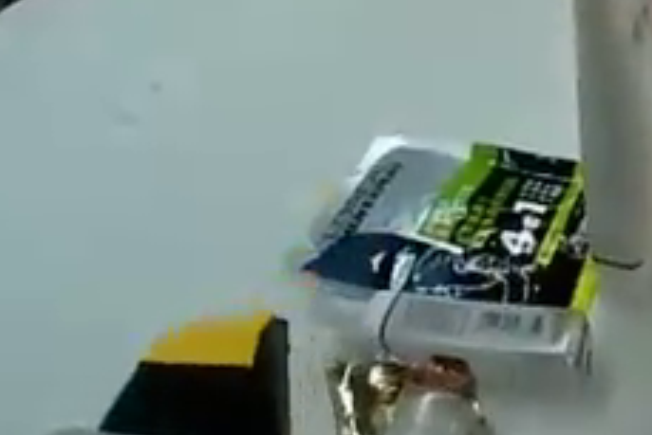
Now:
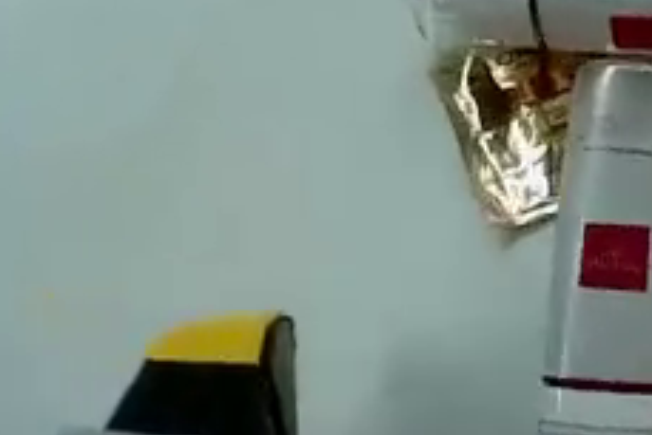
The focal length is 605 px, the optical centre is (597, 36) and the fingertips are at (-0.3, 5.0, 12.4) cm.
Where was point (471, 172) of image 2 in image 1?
out of view
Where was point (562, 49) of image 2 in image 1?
[410, 367]
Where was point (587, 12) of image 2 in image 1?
[417, 349]
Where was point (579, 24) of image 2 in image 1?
[414, 355]
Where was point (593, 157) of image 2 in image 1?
out of view
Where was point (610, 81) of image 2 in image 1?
[428, 399]
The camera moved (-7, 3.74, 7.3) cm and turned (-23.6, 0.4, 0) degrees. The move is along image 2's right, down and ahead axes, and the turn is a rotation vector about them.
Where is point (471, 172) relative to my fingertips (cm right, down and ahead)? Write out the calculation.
Match in image 1: out of view, so can't triangulate
Depth by eye ≈ 16.7 cm
Right of the camera ≈ -3.6 cm
Down from the camera ≈ 3.9 cm
From the fingertips = (right, down, depth) − fingertips = (-3.6, 3.9, 16.7) − (-0.3, 5.0, 12.4) = (-3.3, -1.1, 4.3) cm
Is that point where the fingertips would close? no
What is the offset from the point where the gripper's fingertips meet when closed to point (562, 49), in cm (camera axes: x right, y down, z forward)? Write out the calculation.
Match in image 1: (410, 367)
Lens distortion: too large to triangulate
Depth by eye ≈ 18.0 cm
Right of the camera = (x − centre x) × depth ÷ focal length = (562 − 597) × 18.0 ÷ 605 = -1.0 cm
Down from the camera = (y − centre y) × depth ÷ focal length = (49 − 36) × 18.0 ÷ 605 = 0.4 cm
From the fingertips = (right, down, depth) − fingertips = (-1.0, 0.4, 18.0) − (-0.3, 5.0, 12.4) = (-0.7, -4.6, 5.6) cm
Is that point where the fingertips would close? no
